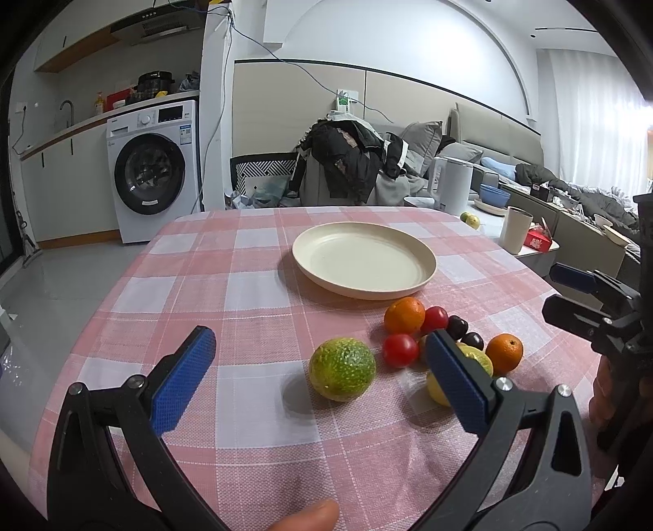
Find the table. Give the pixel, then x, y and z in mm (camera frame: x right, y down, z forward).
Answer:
[204, 286], at (-142, 38, 288)

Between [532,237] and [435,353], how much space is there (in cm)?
90.0

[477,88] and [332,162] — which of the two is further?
[477,88]

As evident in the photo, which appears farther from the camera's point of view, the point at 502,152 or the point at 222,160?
the point at 502,152

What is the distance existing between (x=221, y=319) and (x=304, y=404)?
0.13 m

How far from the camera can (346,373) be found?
0.487 feet

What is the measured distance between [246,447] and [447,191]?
1.01 metres

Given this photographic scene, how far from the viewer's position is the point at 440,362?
0.09 meters

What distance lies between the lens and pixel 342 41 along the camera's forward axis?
1.46m

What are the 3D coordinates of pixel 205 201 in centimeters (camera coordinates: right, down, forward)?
(-67.5, -32.1, 136.1)

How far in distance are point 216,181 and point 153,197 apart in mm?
408

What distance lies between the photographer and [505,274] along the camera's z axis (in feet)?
1.12

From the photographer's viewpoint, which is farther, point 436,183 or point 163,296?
point 436,183

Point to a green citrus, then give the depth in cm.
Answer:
(342,369), 15.0 cm

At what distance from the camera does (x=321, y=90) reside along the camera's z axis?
1635 mm

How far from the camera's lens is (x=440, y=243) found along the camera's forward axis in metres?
0.44

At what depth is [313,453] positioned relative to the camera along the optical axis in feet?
0.42

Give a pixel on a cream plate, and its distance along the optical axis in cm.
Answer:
(363,257), 36.2 cm

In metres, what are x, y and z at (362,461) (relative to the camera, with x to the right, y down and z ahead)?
(0.028, 0.136, 0.123)

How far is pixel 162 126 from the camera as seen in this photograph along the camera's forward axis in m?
1.04
